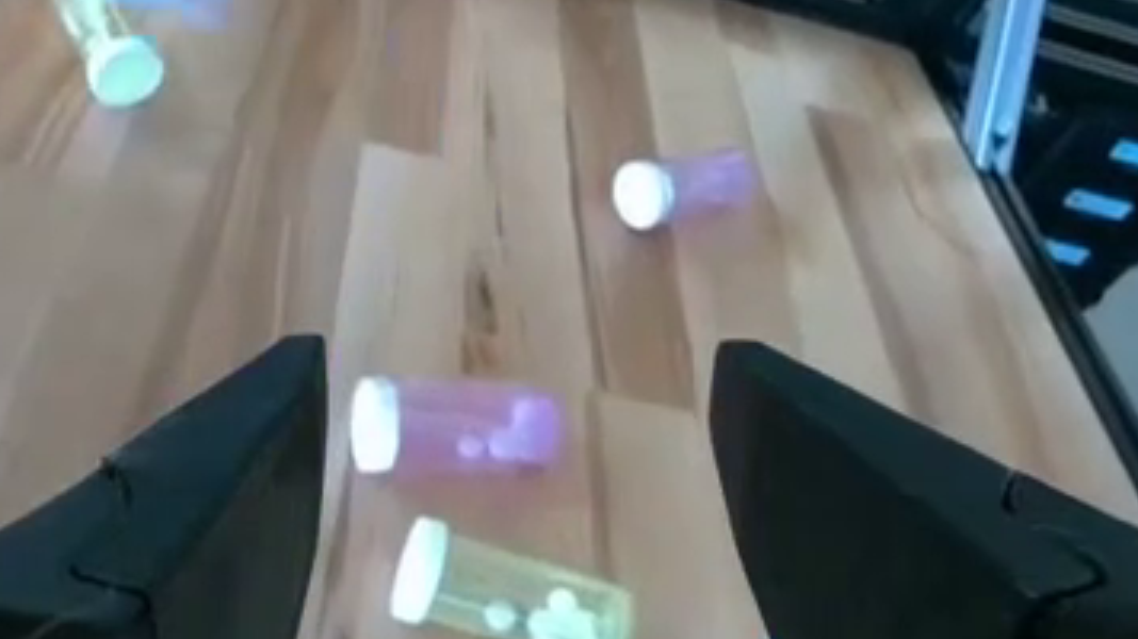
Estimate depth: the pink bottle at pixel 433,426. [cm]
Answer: about 30.4 cm
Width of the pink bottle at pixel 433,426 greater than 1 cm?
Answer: yes
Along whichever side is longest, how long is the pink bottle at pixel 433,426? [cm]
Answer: about 6.5 cm
